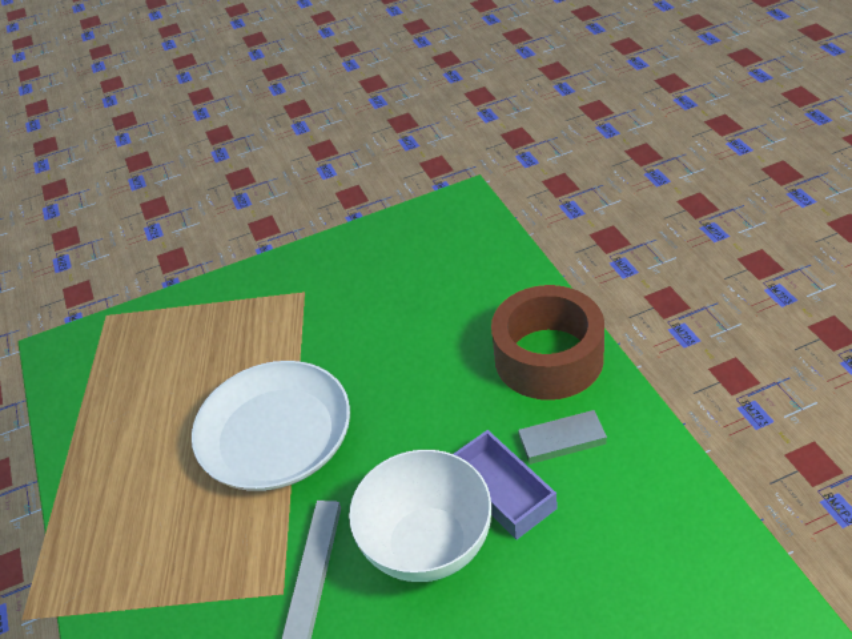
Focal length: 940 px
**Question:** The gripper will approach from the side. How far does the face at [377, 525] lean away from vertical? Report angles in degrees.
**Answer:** 39

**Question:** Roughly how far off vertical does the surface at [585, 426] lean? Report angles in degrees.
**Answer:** 90

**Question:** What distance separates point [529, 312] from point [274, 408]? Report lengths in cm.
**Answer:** 26.6

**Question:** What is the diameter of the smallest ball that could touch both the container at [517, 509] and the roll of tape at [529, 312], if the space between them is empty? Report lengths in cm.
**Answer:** 6.6

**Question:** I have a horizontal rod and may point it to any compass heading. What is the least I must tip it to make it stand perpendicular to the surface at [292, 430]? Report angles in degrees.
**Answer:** 90

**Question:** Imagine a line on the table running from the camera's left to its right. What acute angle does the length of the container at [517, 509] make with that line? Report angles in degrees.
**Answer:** 53

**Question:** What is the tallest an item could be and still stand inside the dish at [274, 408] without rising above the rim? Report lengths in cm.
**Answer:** 1.9

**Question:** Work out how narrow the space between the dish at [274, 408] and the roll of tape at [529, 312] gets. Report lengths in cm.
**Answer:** 14.6

